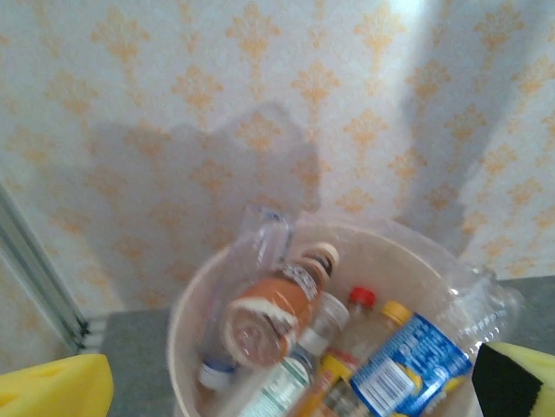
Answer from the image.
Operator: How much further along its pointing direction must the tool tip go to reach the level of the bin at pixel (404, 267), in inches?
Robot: That'd be 10.3 inches.
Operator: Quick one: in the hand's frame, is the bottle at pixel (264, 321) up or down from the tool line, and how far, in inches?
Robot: The gripper should go 4.1 inches down.
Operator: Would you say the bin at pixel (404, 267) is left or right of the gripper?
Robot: Should be right.
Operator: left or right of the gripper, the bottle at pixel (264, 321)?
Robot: Easy: left.
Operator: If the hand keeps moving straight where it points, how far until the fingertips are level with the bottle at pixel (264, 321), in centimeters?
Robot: It's 13.9 centimeters.
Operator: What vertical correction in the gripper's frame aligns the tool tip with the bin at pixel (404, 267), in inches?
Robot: Move 5.3 inches down.
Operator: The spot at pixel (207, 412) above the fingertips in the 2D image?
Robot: No.
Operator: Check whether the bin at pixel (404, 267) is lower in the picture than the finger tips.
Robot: No.
